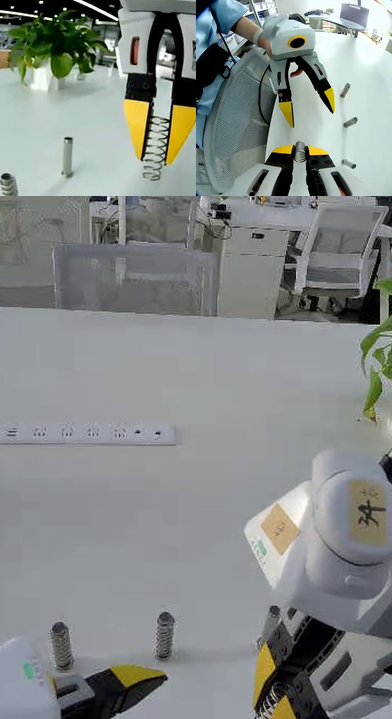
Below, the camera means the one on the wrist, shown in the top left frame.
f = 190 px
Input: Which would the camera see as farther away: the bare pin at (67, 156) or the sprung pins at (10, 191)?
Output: the bare pin
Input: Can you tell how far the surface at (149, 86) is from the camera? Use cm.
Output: approx. 14.4 cm
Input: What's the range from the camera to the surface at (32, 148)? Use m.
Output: approx. 0.301 m
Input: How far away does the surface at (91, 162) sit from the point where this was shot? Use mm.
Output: approx. 289 mm
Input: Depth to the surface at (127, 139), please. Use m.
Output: approx. 0.387 m
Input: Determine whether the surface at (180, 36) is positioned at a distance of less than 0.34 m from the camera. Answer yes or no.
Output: yes
